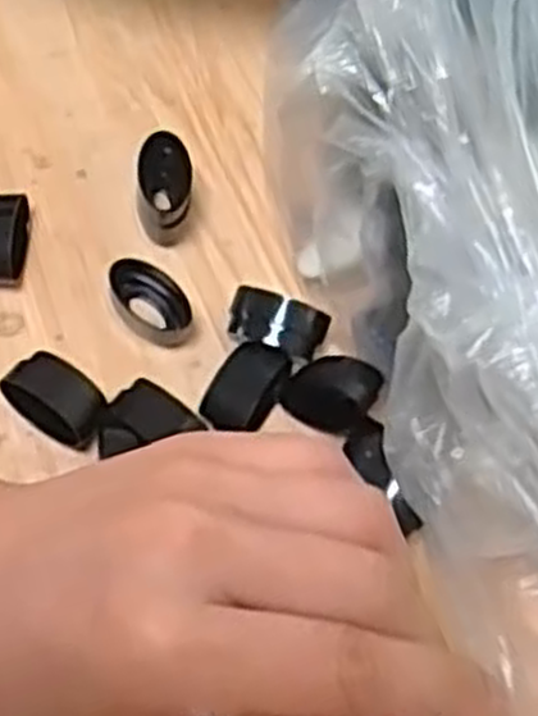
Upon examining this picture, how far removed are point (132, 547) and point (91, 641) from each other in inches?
0.79

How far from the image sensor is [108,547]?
0.752 ft

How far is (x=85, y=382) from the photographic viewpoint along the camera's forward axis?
0.348 m

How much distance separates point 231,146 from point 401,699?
9.57 inches

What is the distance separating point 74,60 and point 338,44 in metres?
0.158

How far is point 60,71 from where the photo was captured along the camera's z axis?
1.348 feet

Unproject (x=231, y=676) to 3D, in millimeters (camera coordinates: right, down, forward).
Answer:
(-8, 61, 216)

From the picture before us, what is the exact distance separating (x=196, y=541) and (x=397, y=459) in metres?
0.084

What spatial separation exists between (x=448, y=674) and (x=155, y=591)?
0.065 meters

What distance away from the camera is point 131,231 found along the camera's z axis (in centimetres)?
38.2

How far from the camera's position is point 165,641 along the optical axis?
21.2 centimetres

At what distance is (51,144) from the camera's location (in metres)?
0.396

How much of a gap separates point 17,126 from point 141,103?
0.053 meters

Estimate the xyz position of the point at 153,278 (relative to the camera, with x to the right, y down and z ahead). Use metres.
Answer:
(-0.041, -0.029, 0.364)

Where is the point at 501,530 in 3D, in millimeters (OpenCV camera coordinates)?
(64, 46, 311)

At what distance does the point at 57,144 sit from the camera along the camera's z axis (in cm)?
39.7

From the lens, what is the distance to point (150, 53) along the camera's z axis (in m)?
0.425

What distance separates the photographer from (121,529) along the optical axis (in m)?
0.232
